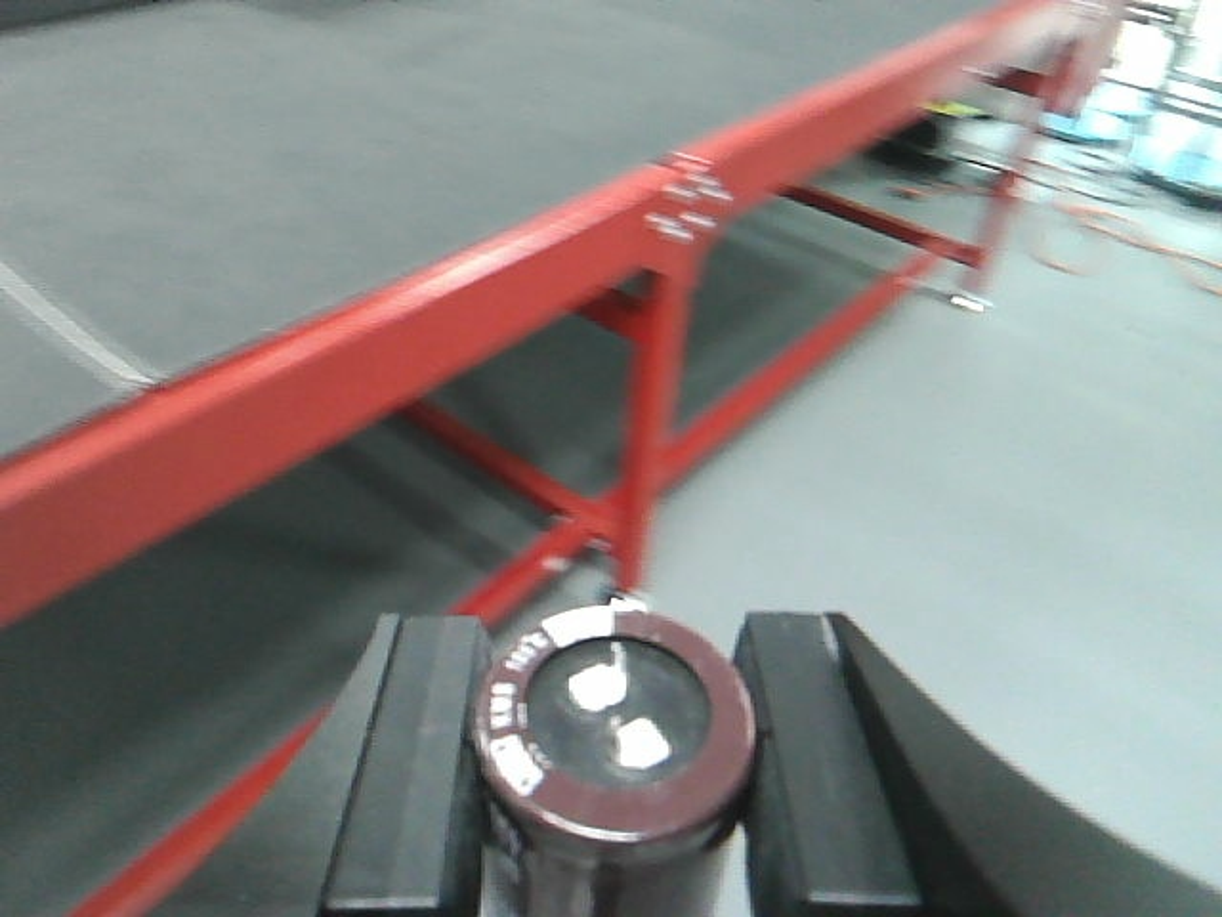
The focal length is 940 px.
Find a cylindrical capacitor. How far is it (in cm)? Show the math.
Position in the image: (613, 717)
Opposite edges: (482, 761), (751, 761)
Span in pixels = 751 − 482 = 269 px
Real span ≈ 2.7 cm
Depth = focal length × real span / span in pixels = 940 × 2.7 / 269 = 9.4 cm
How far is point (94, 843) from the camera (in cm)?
116.2
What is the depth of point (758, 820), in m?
0.095
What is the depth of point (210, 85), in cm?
111.9
